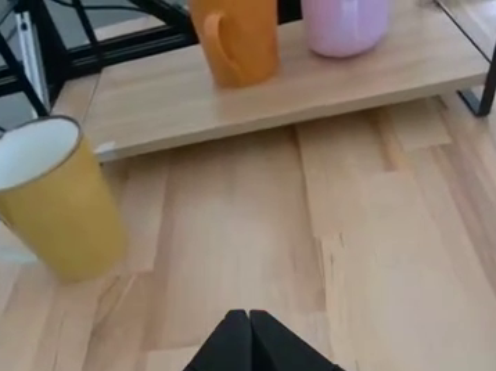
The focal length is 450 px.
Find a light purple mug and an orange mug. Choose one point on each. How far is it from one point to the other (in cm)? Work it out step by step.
Light purple mug: pixel (345, 21), depth ≈ 41.8 cm
Orange mug: pixel (234, 21), depth ≈ 40.7 cm
Offset across the image ≈ 10.4 cm
Depth offset = 41.8 − 40.7 = 1.1 cm
Distance = √(offset across the image² + depth offset²) = √(10.4² + 1.1²) = 10.5 cm
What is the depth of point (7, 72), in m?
0.73
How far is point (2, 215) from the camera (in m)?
0.34
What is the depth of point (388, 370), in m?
0.29
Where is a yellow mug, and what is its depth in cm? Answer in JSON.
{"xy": [38, 183], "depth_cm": 31.9}
